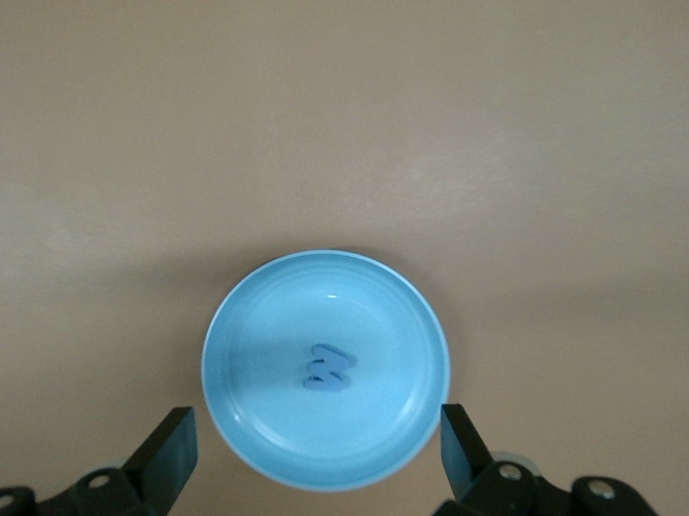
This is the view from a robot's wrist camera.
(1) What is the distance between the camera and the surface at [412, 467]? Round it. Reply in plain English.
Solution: Depth: 36 cm.
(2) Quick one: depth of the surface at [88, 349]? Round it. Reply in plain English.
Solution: 36 cm, roughly.
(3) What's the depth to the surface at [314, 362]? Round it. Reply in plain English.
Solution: It's 35 cm away.
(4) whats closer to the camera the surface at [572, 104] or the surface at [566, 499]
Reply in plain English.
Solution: The surface at [566, 499] is closest.
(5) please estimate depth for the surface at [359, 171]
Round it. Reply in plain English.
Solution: Around 34 cm.
